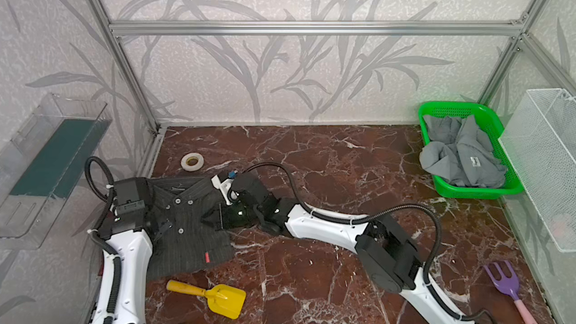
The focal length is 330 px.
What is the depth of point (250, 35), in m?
1.015
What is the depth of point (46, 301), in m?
0.763
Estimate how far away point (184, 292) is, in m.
0.847
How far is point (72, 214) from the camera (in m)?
0.850
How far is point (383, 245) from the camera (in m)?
0.624
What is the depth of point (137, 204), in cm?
63.2
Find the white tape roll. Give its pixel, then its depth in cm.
(193, 161), 113.2 cm
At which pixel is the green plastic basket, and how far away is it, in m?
(466, 156), 1.048 m
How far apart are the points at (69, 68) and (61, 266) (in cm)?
49.1
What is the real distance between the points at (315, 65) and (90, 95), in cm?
67.4
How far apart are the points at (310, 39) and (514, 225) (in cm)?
86.0
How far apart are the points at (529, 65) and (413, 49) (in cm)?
33.5
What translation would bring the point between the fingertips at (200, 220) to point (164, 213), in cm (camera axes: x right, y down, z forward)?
-8.8, -2.0, -1.2
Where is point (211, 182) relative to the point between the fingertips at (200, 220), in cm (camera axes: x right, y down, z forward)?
3.2, -10.0, -1.2
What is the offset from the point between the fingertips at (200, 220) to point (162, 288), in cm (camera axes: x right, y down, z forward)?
-9.8, 17.8, 0.1
